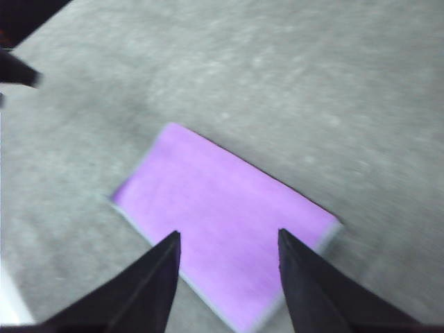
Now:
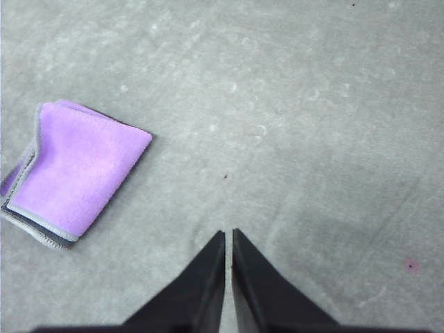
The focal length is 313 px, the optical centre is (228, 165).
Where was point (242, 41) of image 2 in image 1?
[346, 77]
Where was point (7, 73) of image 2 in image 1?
[124, 93]
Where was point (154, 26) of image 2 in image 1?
[258, 59]
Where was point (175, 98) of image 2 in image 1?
[274, 128]
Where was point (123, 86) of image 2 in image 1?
[225, 113]
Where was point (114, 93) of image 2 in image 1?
[216, 119]
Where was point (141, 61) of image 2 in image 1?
[244, 91]
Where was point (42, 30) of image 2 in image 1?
[156, 58]
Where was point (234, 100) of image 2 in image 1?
[336, 135]
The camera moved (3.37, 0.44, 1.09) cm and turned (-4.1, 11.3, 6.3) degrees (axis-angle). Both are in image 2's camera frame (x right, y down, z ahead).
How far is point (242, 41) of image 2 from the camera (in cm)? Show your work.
Match in image 1: (346, 77)
Lens distortion: small
Corrected for the turn = (346, 77) rotated by (4.1, -11.3, -6.3) degrees = (270, 48)
Shift in x = 270 - 242 = 28 px
Pixels from centre = 270 - 228 = 42 px
Depth = (focal length * move right - pixels from centre * move ahead) / shift = (313 * 3.37 - 42 * 1.09) / 28 = (1054.81 - 45.78) / 28 = 1009.03 / 28 = 36.0 cm
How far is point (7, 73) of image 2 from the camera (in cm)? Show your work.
Match in image 1: (124, 93)
Lens distortion: small
Corrected for the turn = (124, 93) rotated by (4.1, -11.3, -6.3) degrees = (37, 78)
Shift in x = 37 - 7 = 30 px
Pixels from centre = 37 - 228 = -191 px
Depth = (focal length * move right - pixels from centre * move ahead) / shift = (313 * 3.37 - (-191) * 1.09) / 30 = (1054.81 - (-208.19)) / 30 = 1263 / 30 = 42.1 cm
